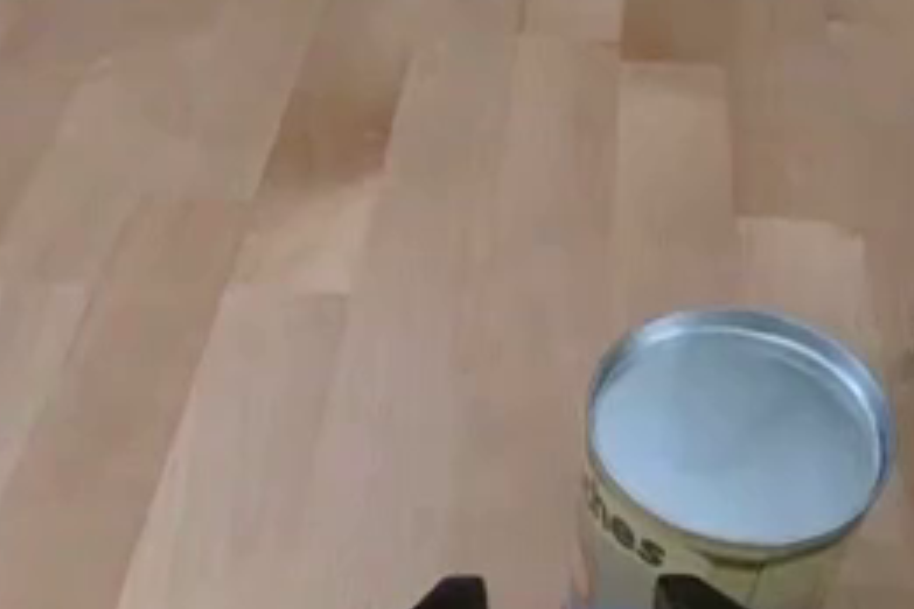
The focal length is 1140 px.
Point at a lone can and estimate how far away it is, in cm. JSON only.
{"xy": [730, 509], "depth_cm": 23.8}
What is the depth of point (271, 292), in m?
0.412
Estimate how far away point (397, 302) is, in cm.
40.9
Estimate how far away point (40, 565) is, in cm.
34.0
